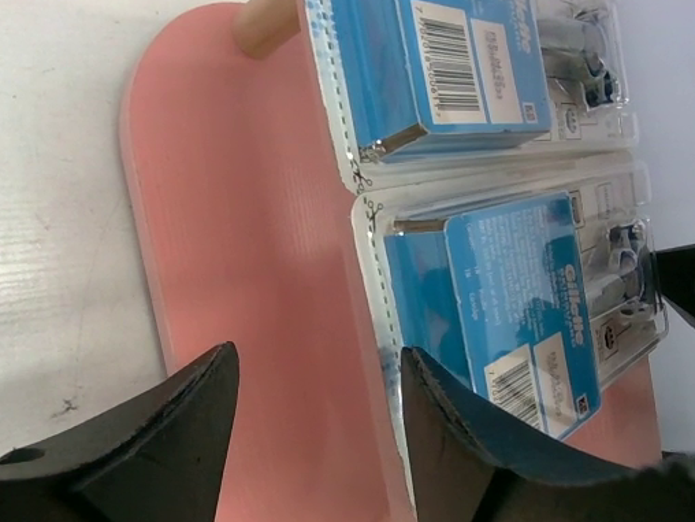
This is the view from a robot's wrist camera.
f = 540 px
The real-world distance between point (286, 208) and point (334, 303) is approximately 0.070 m.
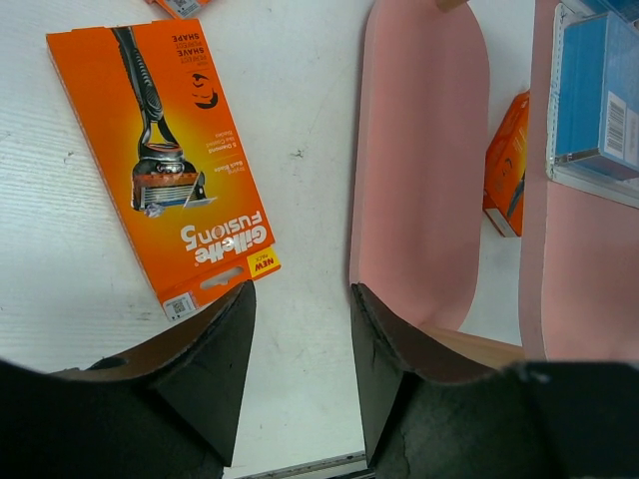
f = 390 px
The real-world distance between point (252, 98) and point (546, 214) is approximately 0.240 m.
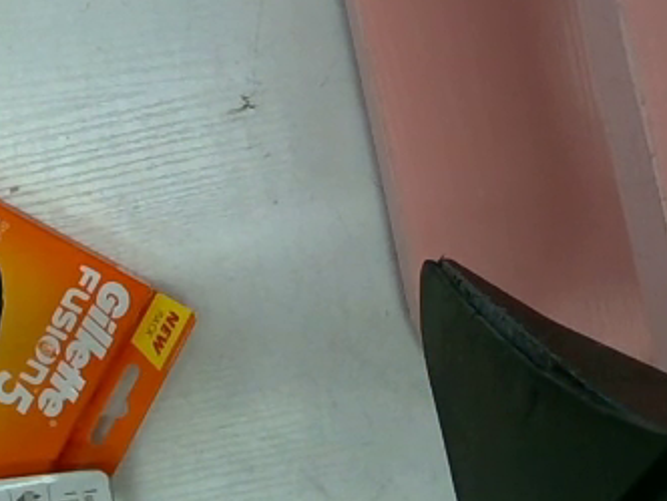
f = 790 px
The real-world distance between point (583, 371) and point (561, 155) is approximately 0.273 m.
